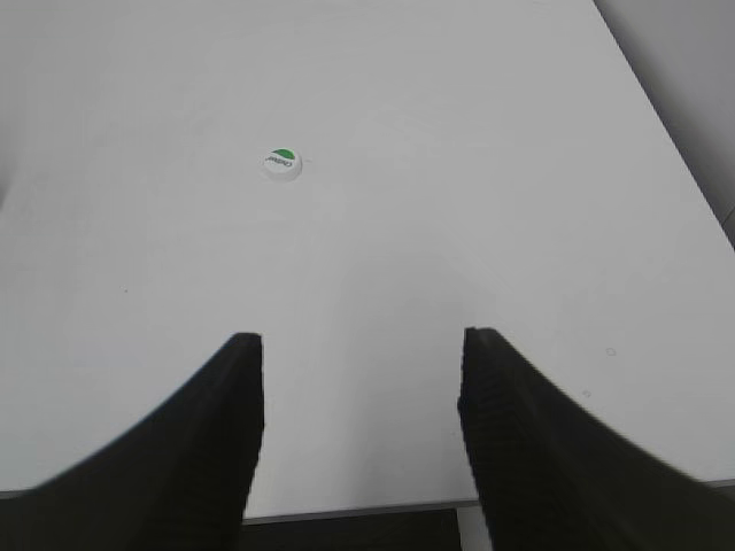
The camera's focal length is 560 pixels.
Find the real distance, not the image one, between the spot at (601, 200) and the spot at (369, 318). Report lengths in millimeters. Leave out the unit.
219

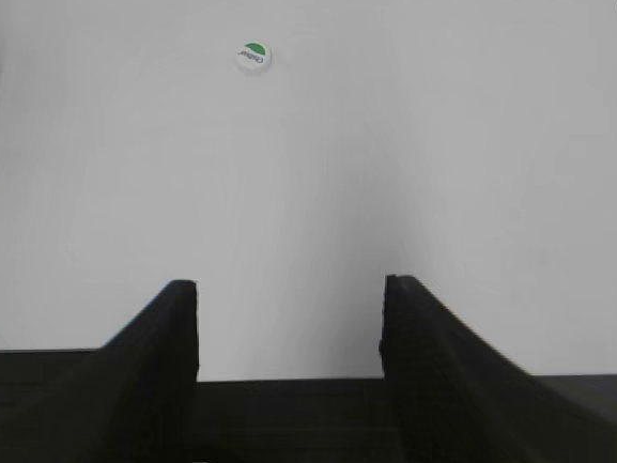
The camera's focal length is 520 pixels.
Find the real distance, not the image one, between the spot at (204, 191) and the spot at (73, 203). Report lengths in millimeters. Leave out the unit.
105

